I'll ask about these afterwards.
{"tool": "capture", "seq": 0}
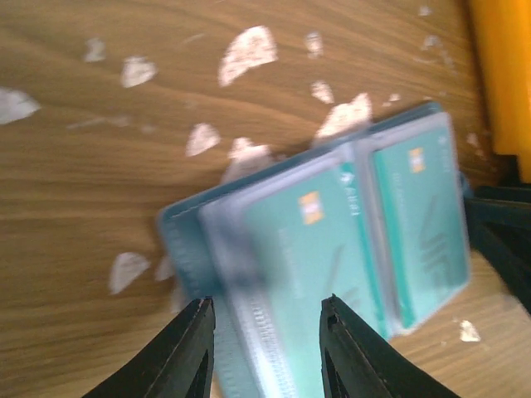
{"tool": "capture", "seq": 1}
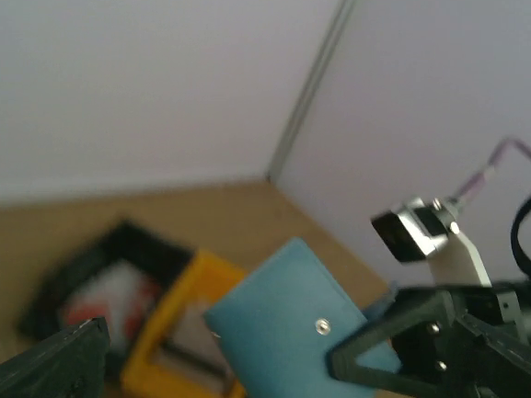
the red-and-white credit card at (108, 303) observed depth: 0.445m
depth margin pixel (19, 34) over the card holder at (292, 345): 0.260m
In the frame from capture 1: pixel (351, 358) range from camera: 0.200m
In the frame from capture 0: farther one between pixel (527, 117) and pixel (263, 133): pixel (527, 117)
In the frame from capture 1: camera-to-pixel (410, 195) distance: 0.756m
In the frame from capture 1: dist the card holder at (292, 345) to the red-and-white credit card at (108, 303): 0.322m
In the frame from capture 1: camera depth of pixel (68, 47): 0.509m
